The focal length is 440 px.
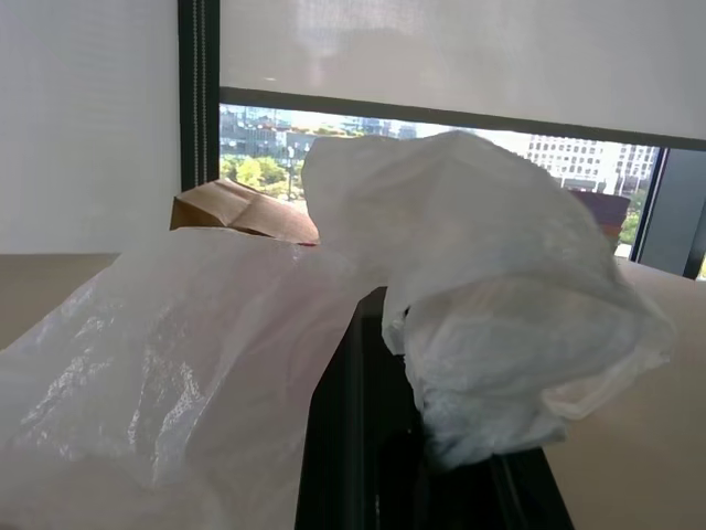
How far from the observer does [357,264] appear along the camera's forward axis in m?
0.10

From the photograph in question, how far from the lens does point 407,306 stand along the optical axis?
68mm

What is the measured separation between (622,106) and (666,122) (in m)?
0.11

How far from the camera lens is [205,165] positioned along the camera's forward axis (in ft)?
2.28

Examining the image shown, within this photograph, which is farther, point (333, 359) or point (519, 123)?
point (519, 123)

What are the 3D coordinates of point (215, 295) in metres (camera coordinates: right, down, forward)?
(-0.036, 0.007, 0.114)

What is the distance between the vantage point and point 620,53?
2.744 feet

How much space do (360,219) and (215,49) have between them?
0.73 m

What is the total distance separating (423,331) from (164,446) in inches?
2.66

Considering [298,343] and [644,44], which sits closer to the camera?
[298,343]

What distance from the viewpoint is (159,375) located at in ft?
0.34

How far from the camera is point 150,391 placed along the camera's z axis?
103 mm

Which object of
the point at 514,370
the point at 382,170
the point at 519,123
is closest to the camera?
the point at 514,370

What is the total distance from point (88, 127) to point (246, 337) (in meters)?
0.63

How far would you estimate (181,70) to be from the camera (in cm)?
68.1

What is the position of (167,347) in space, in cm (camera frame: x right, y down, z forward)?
(-4.6, 2.0, 10.8)

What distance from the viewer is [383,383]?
0.06m

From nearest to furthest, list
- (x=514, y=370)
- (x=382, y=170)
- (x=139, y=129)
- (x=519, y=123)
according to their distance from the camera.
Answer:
(x=514, y=370)
(x=382, y=170)
(x=139, y=129)
(x=519, y=123)

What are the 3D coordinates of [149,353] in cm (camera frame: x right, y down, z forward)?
(-5.1, 2.2, 10.8)

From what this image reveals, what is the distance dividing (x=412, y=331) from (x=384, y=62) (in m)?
0.84

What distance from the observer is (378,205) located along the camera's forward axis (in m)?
0.09

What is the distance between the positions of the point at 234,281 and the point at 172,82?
2.066ft
